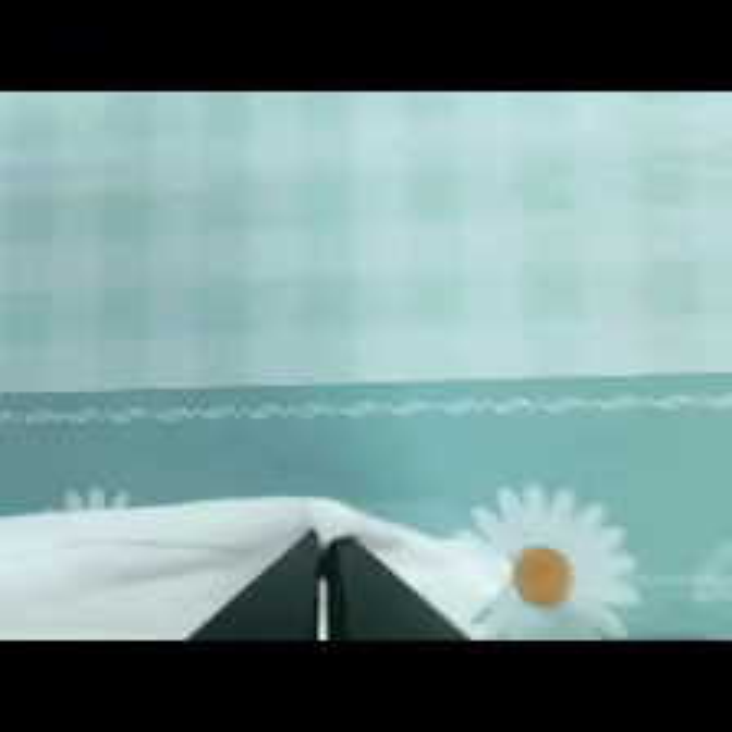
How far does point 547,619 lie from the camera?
0.509 m

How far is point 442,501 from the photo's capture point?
528 mm

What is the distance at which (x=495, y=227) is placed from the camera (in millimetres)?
546

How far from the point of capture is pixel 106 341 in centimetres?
57.7

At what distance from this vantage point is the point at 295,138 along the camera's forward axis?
0.572 m

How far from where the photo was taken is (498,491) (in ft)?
1.716

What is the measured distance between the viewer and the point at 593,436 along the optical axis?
51.8 centimetres

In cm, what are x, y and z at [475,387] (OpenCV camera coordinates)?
(11.3, -1.4, 53.5)

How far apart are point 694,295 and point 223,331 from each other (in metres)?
0.335

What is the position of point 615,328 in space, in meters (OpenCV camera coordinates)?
(0.209, -0.055, 0.526)

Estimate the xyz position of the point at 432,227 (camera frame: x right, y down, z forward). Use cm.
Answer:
(8.5, -13.2, 55.1)

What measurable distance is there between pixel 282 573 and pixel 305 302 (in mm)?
413

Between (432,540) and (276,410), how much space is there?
14.7 cm

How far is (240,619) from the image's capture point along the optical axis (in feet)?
0.459

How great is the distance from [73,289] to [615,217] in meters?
0.408

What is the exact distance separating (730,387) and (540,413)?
125 mm

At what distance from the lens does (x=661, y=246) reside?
52.8cm

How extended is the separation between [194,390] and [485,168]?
0.271 meters
